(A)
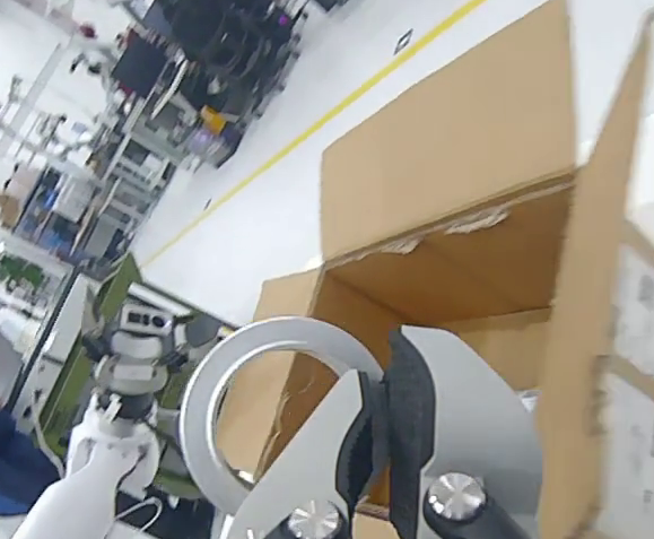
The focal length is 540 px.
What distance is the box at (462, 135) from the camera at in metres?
0.42

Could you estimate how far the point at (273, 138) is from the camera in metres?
4.31

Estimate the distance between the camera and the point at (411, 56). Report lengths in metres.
2.96

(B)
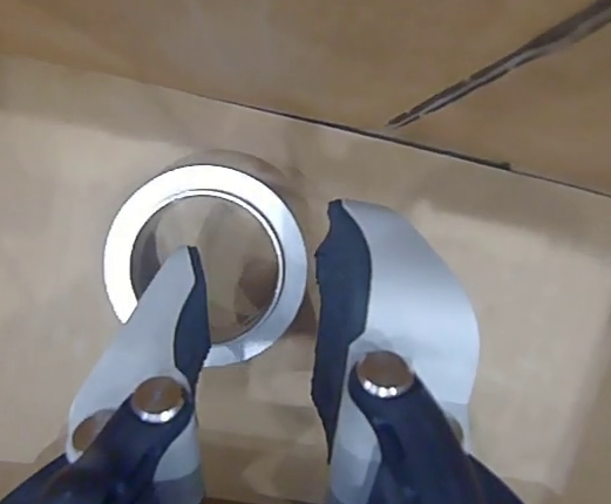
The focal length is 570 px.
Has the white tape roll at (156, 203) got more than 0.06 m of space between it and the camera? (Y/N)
Y

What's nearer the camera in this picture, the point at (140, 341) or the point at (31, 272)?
point at (140, 341)

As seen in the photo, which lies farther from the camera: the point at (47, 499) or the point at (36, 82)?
point at (36, 82)

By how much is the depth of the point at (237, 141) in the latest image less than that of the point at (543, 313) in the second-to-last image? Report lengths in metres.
0.36

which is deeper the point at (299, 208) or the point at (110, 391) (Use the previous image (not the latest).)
point at (299, 208)

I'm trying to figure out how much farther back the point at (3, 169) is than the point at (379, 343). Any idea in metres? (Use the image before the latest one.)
5.15

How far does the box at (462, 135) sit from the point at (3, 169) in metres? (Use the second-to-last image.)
6.29

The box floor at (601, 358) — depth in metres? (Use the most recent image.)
0.15

